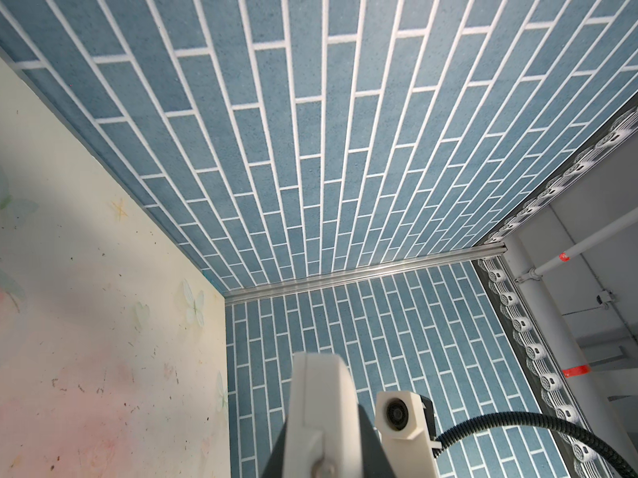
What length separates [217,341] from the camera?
655mm

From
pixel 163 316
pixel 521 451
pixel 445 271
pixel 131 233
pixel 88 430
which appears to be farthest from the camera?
pixel 445 271

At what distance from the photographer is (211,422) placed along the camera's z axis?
541 mm

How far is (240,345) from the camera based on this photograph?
2.587ft

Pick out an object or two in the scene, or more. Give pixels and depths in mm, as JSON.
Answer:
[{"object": "remote", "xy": [320, 398], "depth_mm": 65}]

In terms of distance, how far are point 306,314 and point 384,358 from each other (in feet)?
0.87

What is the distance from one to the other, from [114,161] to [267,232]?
0.29 meters

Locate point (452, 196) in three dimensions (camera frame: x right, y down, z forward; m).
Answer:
(0.306, -0.087, 0.616)

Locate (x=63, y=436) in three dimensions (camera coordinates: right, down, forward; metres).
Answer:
(-0.226, 0.162, 0.227)

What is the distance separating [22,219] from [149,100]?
6.88 inches

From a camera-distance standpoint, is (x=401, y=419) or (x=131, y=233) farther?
(x=131, y=233)

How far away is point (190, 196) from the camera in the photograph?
1.547 ft

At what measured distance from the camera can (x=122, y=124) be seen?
35.2 centimetres

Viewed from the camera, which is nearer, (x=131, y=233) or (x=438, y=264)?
(x=131, y=233)

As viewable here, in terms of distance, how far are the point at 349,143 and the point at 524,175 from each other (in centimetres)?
43.8

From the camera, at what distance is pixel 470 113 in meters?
0.43

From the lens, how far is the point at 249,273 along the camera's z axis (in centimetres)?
76.7

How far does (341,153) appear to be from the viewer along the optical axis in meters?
0.45
